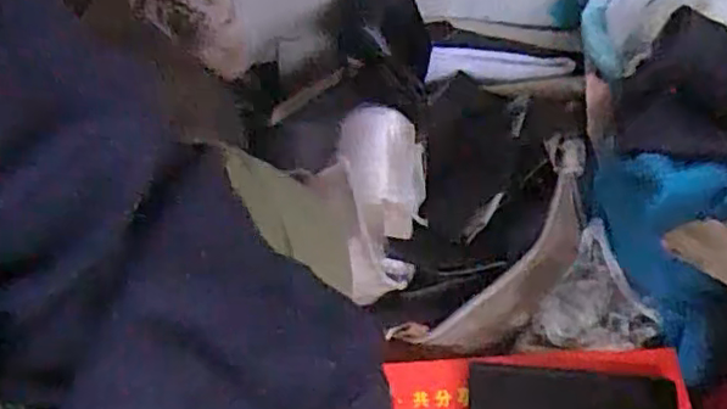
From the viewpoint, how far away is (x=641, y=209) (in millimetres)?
613

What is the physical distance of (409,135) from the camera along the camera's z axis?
689 millimetres

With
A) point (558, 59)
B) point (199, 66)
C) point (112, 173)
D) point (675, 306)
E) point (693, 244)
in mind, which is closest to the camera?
point (112, 173)

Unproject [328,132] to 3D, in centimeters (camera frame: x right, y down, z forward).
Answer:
(-3.3, -6.9, 69.3)

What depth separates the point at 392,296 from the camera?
2.085 ft

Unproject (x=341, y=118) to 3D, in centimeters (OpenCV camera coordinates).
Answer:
(-2.1, -8.3, 70.8)

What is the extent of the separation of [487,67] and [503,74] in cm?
1.9

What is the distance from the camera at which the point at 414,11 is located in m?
0.745

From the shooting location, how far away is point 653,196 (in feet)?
1.976

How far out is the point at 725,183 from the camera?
568 millimetres

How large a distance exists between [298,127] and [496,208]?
20.4 centimetres

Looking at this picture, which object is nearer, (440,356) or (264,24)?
(440,356)

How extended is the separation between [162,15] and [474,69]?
0.320 m

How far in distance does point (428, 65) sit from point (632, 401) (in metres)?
0.383

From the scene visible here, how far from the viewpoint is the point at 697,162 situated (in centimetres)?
57.2

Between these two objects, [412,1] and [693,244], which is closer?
[693,244]

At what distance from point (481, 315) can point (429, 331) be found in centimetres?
4.9

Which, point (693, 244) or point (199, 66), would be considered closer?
point (693, 244)

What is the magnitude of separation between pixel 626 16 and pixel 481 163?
19.2 centimetres

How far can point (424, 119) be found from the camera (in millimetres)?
716

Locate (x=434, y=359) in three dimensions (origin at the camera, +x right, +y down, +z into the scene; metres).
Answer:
(0.060, 0.129, 0.628)

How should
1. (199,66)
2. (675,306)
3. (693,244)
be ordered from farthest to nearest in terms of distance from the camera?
(199,66), (675,306), (693,244)

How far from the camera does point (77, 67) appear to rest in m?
0.283
